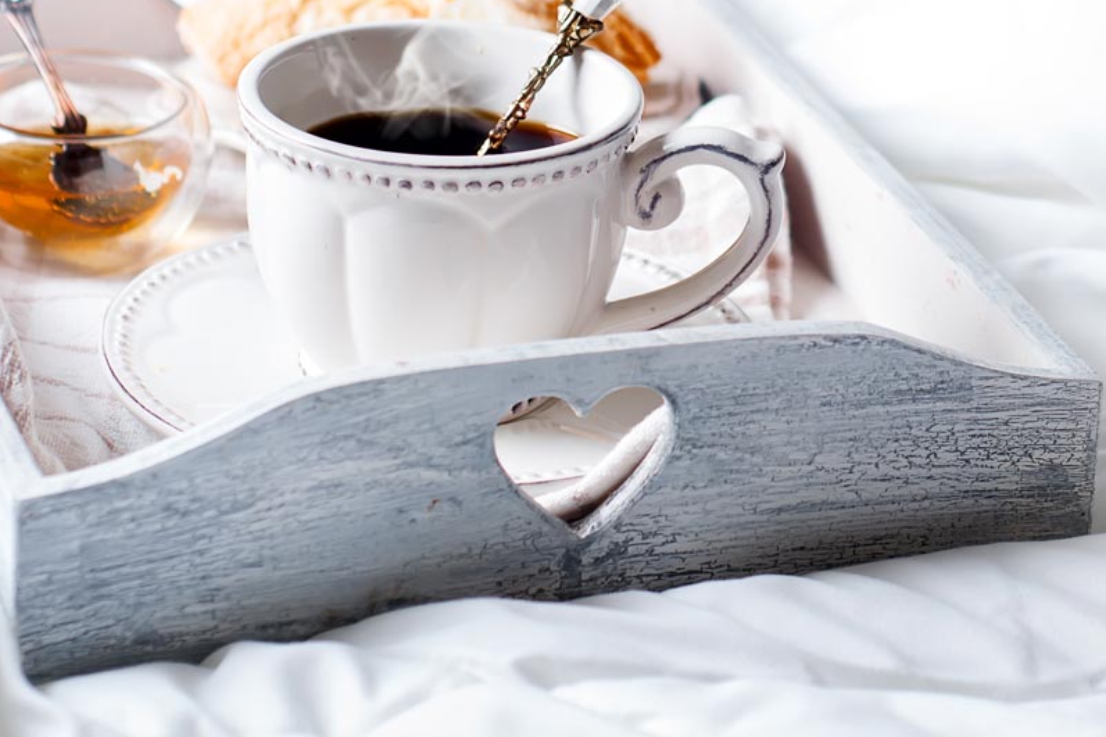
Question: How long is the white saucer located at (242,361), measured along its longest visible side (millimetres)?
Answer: 139 mm

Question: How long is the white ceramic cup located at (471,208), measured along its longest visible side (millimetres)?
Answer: 127 mm

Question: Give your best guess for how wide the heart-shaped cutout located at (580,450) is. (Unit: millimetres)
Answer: 42 mm

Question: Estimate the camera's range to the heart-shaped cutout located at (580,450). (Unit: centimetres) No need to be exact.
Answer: 66 cm

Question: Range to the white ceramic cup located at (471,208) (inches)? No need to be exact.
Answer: 25 in

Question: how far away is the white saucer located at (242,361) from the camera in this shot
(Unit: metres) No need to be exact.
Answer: 0.69 m

